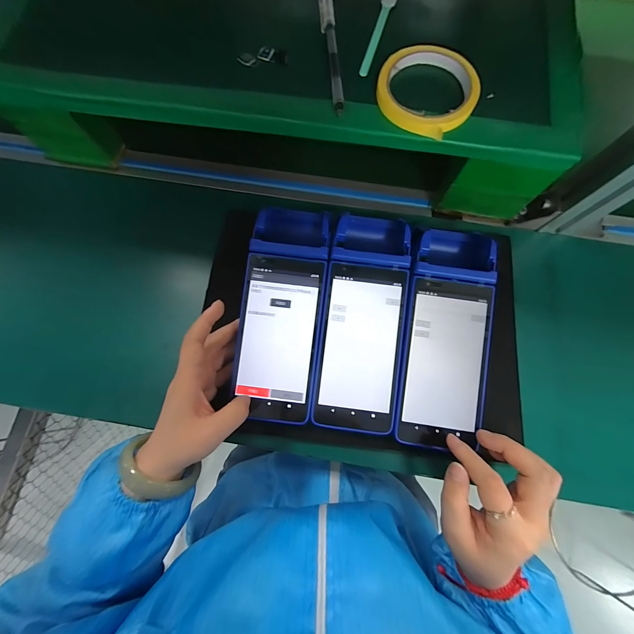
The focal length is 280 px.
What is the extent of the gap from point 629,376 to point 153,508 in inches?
23.88

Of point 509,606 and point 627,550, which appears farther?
point 627,550

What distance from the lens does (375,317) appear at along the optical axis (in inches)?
10.88

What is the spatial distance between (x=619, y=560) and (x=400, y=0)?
1.559 m

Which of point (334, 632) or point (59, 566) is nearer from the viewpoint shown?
point (334, 632)

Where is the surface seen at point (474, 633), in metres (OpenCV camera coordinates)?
(0.110, 0.220, 0.194)

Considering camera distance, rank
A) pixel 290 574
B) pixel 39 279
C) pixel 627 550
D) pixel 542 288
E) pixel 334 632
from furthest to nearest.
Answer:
pixel 39 279
pixel 627 550
pixel 542 288
pixel 290 574
pixel 334 632

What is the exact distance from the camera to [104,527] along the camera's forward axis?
214 mm

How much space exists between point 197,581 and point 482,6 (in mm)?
584

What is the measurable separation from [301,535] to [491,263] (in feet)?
0.982

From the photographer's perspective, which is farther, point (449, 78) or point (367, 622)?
point (449, 78)

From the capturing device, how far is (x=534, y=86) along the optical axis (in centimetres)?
26.9

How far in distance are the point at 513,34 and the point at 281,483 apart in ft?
1.769

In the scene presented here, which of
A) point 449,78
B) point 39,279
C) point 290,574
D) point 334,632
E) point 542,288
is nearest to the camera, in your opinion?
point 334,632

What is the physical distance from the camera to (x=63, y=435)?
41.6 cm

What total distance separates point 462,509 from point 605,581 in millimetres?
1278

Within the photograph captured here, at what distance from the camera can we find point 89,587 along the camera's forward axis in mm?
209

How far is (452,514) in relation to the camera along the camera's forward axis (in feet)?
0.711

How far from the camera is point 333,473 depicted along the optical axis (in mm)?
329

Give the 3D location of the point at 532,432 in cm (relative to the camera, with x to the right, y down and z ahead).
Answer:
(35.1, 18.8, 45.4)

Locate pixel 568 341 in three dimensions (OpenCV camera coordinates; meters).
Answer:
(0.400, 0.038, 0.443)

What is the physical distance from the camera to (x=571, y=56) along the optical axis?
0.263 metres

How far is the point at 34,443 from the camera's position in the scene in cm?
37.9
